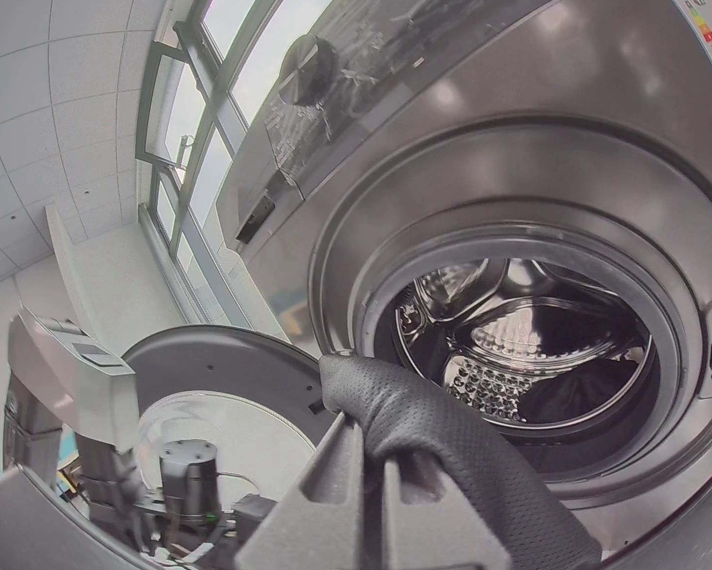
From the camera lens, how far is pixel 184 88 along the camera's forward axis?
1.50 meters

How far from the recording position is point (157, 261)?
121.44 inches

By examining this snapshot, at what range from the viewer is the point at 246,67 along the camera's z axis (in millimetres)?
1148

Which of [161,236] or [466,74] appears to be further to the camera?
[161,236]

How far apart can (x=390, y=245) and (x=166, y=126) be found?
296.5cm

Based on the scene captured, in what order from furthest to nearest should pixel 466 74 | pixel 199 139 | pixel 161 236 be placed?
pixel 161 236 > pixel 199 139 > pixel 466 74

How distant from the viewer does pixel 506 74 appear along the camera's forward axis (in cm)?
9.8

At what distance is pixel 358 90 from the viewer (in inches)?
5.81

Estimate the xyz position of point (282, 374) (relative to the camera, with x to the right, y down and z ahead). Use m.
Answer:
(-0.091, 0.112, 0.304)

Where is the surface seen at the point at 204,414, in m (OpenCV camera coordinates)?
(-0.193, 0.167, 0.280)

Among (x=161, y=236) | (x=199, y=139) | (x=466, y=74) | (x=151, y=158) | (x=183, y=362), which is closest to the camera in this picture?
(x=466, y=74)

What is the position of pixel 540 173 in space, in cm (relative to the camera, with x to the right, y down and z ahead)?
(10.8, -6.4, 11.9)

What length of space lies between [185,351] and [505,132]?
38.4 centimetres

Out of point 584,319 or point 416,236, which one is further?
point 584,319

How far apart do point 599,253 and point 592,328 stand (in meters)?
0.40

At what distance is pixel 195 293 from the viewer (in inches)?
127.86

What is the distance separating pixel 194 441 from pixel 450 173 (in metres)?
0.41

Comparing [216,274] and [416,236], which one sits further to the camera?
[216,274]

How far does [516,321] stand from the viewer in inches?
17.98

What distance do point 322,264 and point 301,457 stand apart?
0.25m

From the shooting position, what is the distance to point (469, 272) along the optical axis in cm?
47.8

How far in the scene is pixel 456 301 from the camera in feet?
1.74

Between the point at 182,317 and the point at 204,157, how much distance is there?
2.35 m
